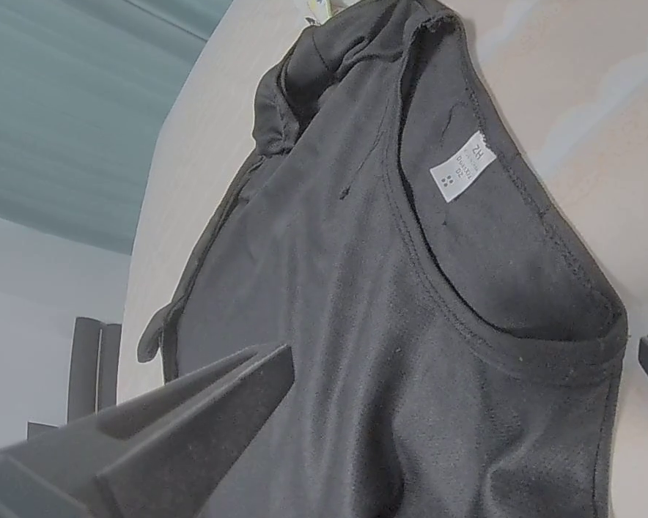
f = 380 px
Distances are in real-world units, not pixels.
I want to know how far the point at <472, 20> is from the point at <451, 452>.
21.6 cm
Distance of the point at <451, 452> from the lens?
14.1 cm
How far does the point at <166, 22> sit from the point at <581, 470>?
184.3 cm
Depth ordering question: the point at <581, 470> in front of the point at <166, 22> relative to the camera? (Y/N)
Y
